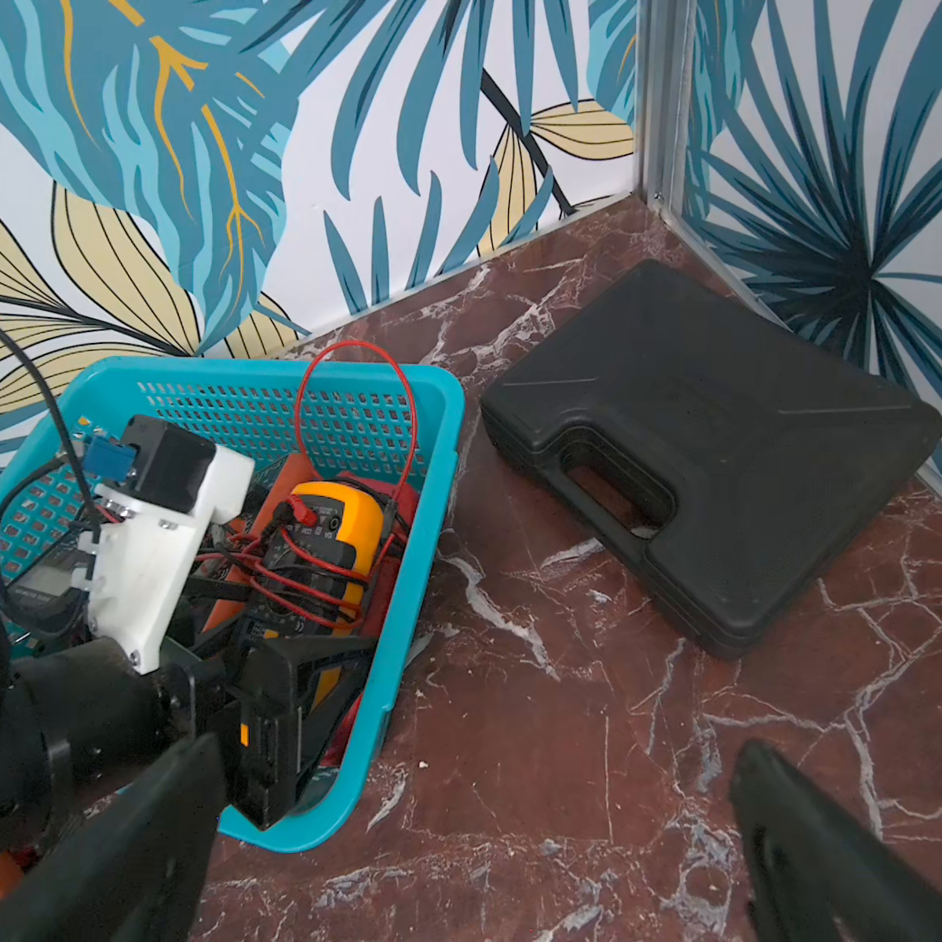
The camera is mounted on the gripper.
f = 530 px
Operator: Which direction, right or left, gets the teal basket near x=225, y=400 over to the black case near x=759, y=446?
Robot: right
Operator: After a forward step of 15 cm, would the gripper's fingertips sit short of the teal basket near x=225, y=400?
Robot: yes
